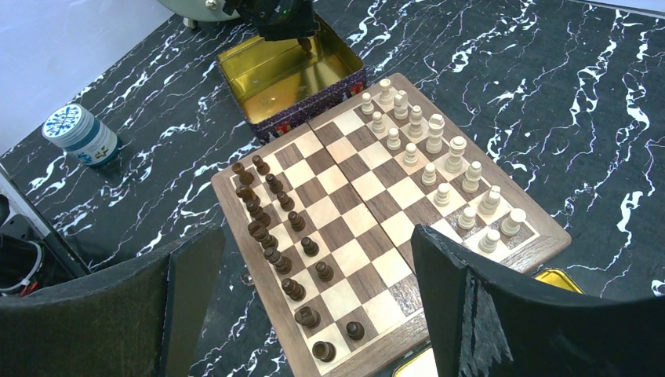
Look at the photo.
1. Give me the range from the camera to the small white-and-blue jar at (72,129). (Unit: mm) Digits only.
465
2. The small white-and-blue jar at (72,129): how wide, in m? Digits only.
0.06
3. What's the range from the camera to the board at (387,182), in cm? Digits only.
38
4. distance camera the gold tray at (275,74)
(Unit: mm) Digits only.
527
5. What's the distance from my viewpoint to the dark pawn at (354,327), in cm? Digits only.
29
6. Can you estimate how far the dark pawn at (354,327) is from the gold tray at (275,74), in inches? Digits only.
16
